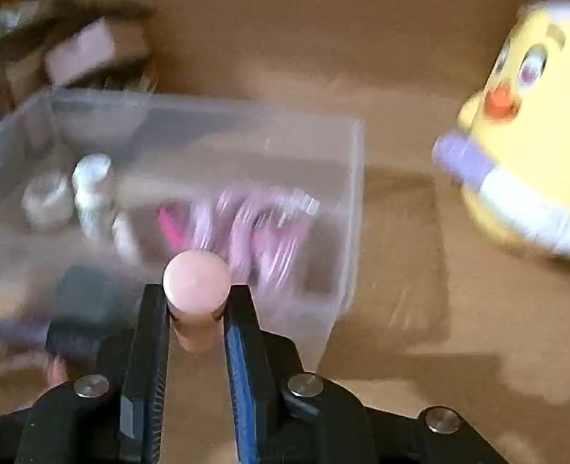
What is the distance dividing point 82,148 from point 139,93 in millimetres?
69

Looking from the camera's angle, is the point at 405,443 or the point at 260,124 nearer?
the point at 405,443

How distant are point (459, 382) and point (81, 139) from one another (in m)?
0.338

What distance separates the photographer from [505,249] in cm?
31.7

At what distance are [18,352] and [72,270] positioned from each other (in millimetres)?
79

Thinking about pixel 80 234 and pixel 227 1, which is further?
pixel 227 1

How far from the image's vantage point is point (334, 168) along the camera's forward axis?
0.321m

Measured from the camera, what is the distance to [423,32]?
1.136 feet

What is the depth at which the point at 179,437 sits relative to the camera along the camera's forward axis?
207 mm

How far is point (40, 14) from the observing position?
31.3cm

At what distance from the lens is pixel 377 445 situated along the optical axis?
70 millimetres

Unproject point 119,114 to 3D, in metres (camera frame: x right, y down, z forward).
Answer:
(-0.126, -0.091, 0.320)

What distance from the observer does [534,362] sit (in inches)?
9.67

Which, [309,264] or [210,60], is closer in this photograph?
[309,264]

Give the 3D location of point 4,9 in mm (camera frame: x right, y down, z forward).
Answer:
(-260, -213, 325)

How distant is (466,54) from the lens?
0.352m

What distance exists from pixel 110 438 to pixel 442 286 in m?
0.264

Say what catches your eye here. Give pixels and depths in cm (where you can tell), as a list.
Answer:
- pale pink tube (196, 300): 10.6 cm
- bin (348, 173)
